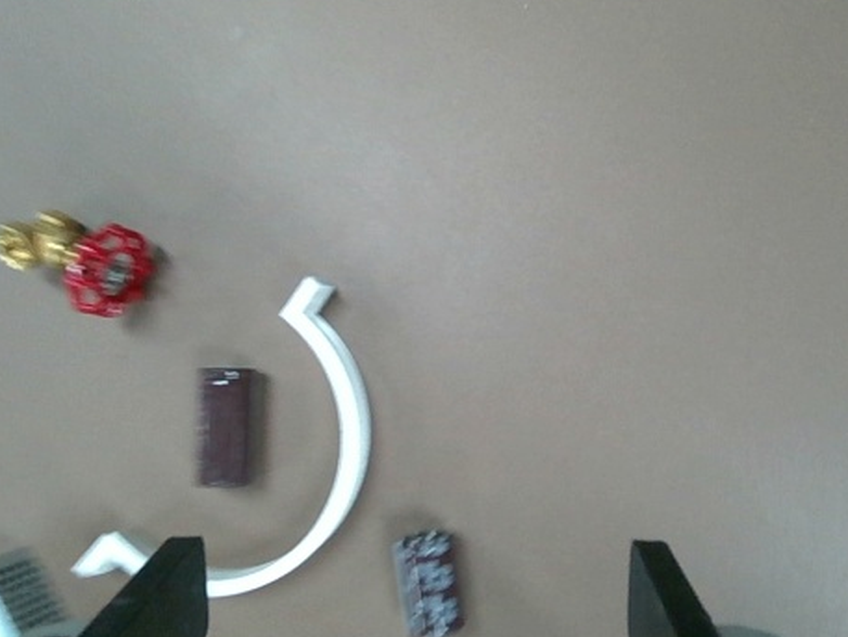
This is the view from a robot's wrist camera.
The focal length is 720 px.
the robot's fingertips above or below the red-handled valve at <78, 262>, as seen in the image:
below
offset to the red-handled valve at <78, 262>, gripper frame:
left: 18.2 centimetres / up: 6.7 centimetres / forward: 19.9 centimetres
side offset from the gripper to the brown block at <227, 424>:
left: 11.2 centimetres
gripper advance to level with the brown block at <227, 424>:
20.6 centimetres
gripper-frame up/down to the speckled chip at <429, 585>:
down: 9.1 centimetres
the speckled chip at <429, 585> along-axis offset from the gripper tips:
18.1 centimetres
